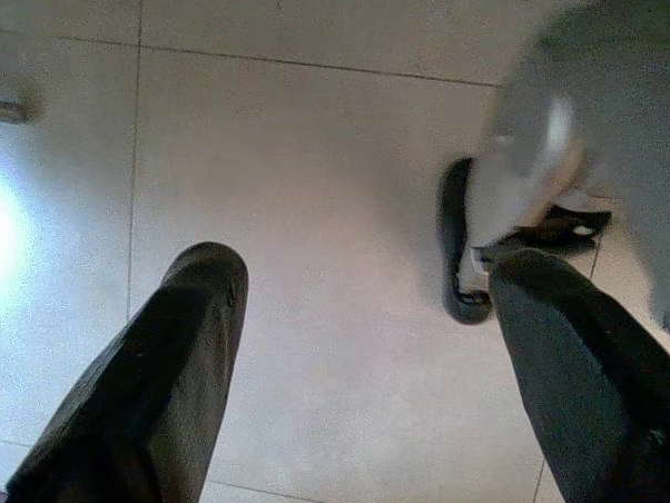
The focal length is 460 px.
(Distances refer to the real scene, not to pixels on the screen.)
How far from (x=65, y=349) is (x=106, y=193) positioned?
0.750 feet

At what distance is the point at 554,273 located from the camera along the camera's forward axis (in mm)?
85

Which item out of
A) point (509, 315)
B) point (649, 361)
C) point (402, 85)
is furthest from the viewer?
point (402, 85)

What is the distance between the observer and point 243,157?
53.2cm

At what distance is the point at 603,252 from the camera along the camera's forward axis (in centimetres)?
51.0

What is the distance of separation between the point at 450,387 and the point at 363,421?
0.399 feet

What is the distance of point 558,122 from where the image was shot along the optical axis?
0.616 ft

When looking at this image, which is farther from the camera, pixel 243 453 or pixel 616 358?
pixel 243 453

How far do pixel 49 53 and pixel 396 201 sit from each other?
437 millimetres

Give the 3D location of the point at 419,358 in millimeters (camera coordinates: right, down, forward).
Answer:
(104, 134, 570)

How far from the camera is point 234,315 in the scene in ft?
0.300

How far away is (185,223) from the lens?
0.561 m

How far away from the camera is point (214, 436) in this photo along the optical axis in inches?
3.28

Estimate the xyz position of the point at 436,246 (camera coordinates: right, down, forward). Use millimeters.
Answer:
(119, -6, 535)

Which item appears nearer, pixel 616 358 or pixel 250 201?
pixel 616 358

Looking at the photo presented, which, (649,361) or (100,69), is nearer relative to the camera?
(649,361)

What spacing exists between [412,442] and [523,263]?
0.557m

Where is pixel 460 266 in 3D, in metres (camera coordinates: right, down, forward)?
(0.139, 0.017, 0.507)

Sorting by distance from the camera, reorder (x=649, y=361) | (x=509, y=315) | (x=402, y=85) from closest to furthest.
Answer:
(x=649, y=361)
(x=509, y=315)
(x=402, y=85)

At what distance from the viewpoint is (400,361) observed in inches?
22.58

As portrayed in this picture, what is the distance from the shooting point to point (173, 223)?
0.563 meters

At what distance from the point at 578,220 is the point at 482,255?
14.1cm

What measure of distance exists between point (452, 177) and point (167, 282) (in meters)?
0.469
